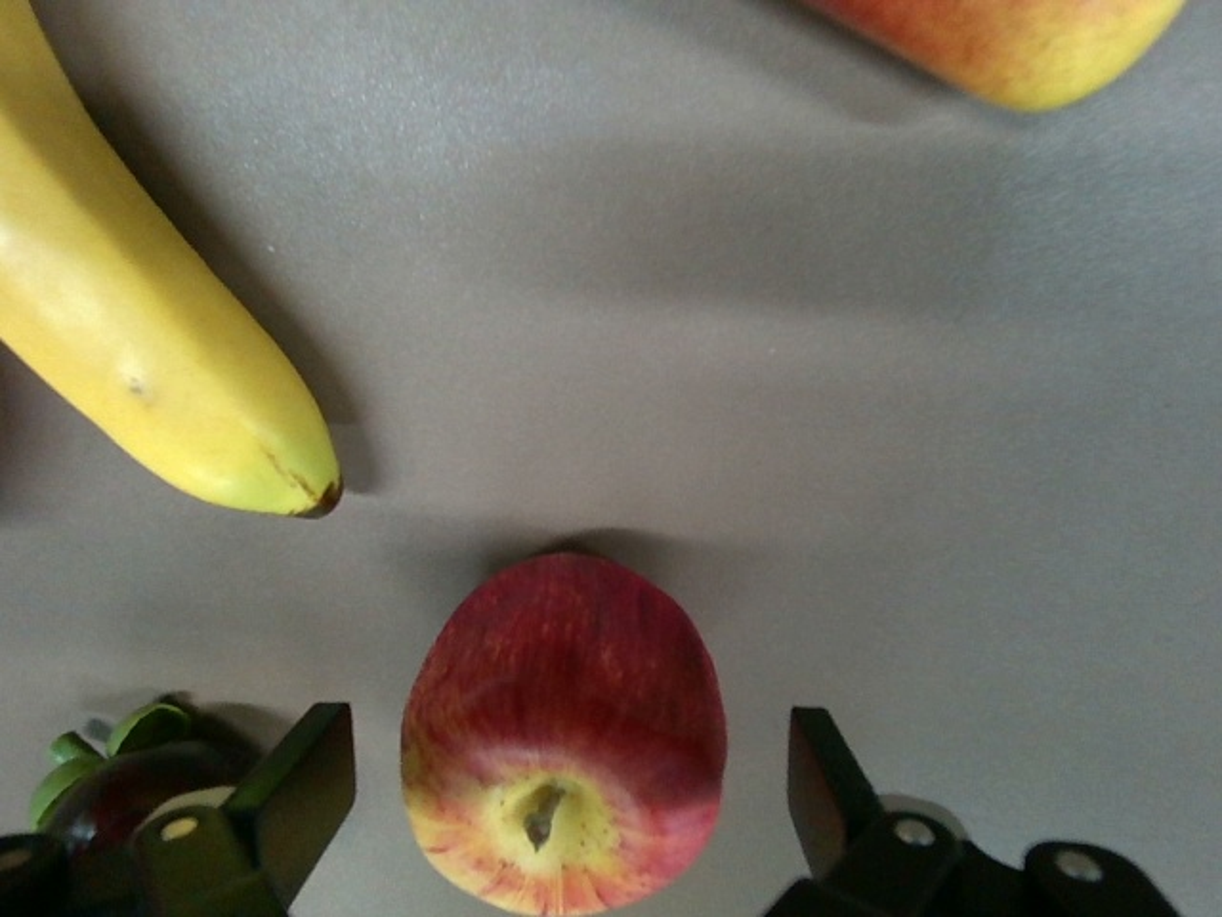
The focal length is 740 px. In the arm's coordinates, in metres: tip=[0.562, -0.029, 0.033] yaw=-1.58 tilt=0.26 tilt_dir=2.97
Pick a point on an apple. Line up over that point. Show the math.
Apple: pixel (564, 734)
Spot straight below the gripper: (570, 746)
Gap right in the picture ≈ 0.002 m
Gap up in the picture ≈ 0.024 m
Picture right, in the arm's axes = (cos(yaw), sin(yaw)) = (cos(-1.58), sin(-1.58)) = (-0.009, -1.000)
Picture up, in the arm's axes = (-sin(yaw), cos(yaw)) = (1.000, -0.009)
Move = gap right × picture right + gap up × picture up = 0.002 × (-0.009, -1.000) + 0.024 × (1.000, -0.009) = (0.024, -0.002) m
Target = tip + move = (0.562, -0.029) + (0.024, -0.002) = (0.586, -0.031) m
Length of the move = √(0.024² + (-0.002)²) = 0.024 m
Already lined up (within 0.02 m)? 0.024 ≥ 0.02, so no
